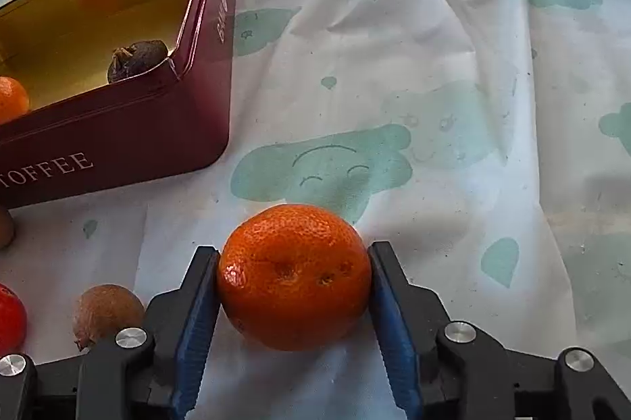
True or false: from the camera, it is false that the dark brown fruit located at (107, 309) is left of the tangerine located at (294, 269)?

False.

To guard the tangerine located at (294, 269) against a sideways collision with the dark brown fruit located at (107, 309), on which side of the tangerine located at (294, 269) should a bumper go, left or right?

Left.

